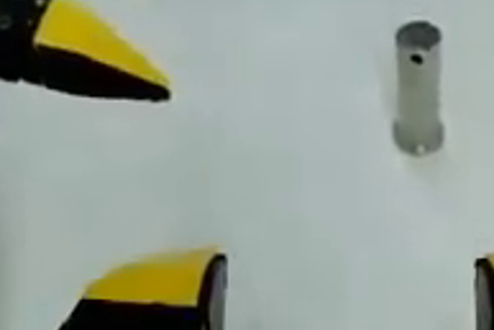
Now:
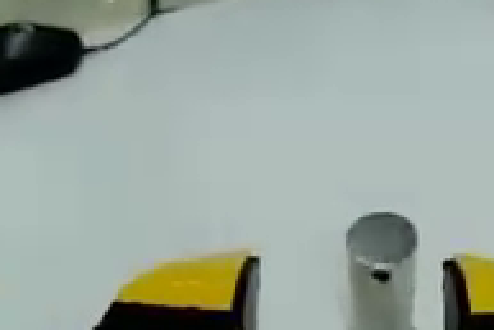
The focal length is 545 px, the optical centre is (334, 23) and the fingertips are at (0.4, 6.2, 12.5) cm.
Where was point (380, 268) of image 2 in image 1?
[416, 53]
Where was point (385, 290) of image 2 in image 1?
[419, 73]
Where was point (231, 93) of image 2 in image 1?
out of view
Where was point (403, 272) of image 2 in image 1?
[432, 57]
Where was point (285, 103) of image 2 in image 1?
out of view
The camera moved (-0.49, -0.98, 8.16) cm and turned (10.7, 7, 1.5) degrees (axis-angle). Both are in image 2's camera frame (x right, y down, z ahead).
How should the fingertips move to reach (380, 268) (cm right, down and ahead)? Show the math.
In image 1: (416, 53)
Lens distortion: too large to triangulate
Depth: about 12.9 cm
Right of the camera: about 1.2 cm
Down from the camera: about 6.3 cm
Offset = (right, down, depth) - fingertips = (1.2, 6.3, 12.9) - (0.4, 6.2, 12.5) = (0.8, 0.1, 0.4) cm
Is that point where the fingertips would close? yes
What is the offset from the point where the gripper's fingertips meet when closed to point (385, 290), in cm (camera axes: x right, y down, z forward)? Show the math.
In image 1: (419, 73)
Lens distortion: too large to triangulate
Depth: about 13.3 cm
Right of the camera: about 1.4 cm
Down from the camera: about 7.1 cm
Offset = (right, down, depth) - fingertips = (1.4, 7.1, 13.3) - (0.4, 6.2, 12.5) = (1.0, 0.9, 0.8) cm
Is that point where the fingertips would close? maybe
